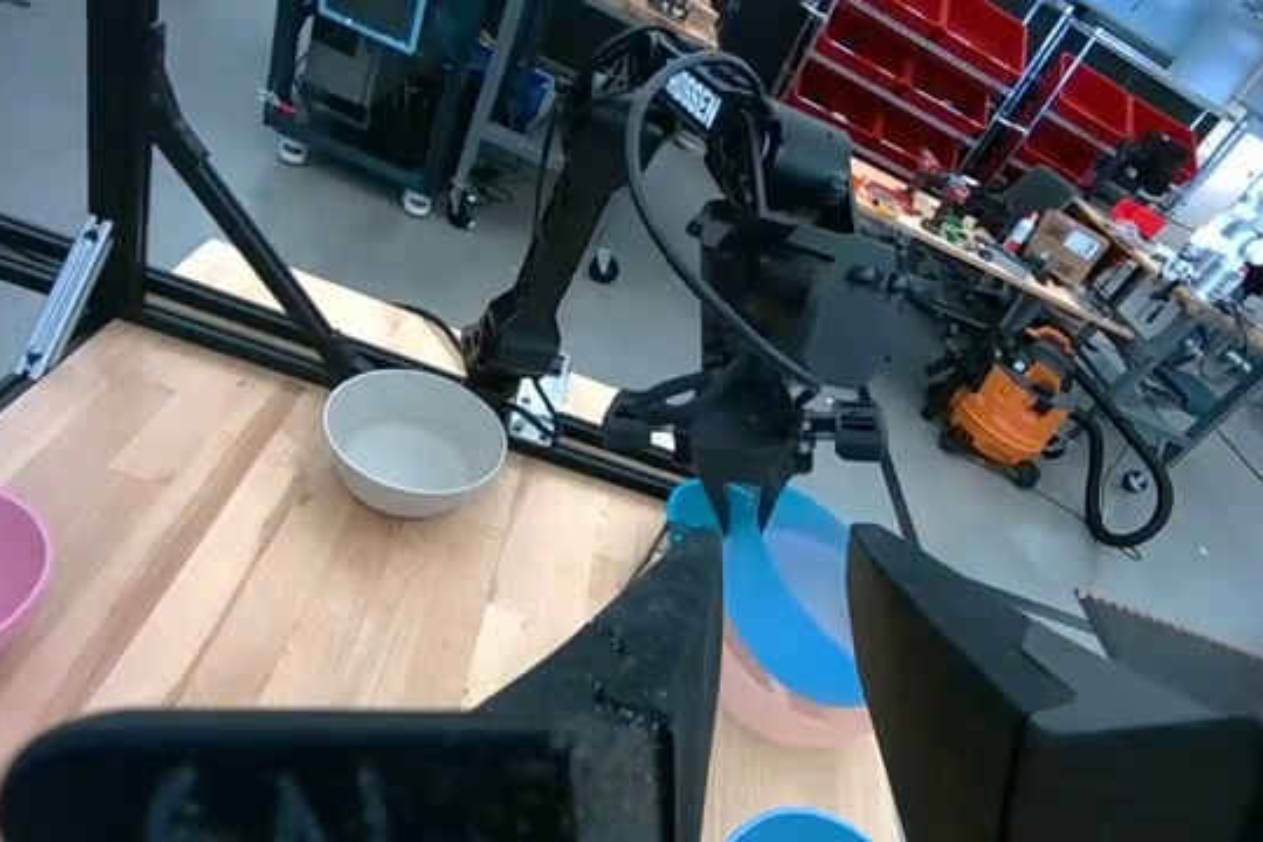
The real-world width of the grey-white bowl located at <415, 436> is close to 17 centimeters.
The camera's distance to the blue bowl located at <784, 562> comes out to 61 centimeters.
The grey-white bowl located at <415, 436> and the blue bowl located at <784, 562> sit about 42 centimeters from each other.
